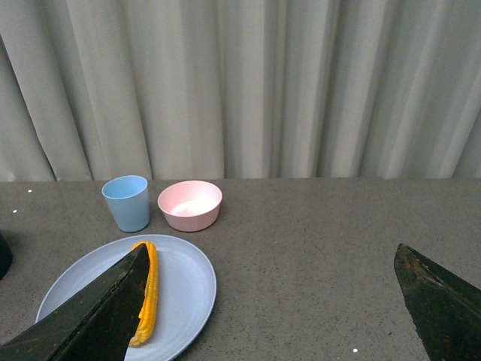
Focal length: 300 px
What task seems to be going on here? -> Possibly picking or placing tabletop items
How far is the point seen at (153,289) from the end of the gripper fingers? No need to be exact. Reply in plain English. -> From the end effector fingertips to the point seen at (153,289) it is 34 centimetres.
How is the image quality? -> Clear and evenly lit
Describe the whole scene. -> A dark speckled tabletop stands in front of a pleated grey curtain. On the left side are a blue cup, a pink bowl and a pale round plate with a long yellow-orange object on it. Two dark gripper fingers reach in from the lower part of the view.
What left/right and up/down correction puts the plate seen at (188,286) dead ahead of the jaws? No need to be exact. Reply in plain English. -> Before approaching the plate seen at (188,286), the arm must first move 8 centimetres left and 27 centimetres down.
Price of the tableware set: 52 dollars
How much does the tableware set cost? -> The tableware set costs 52 dollars.
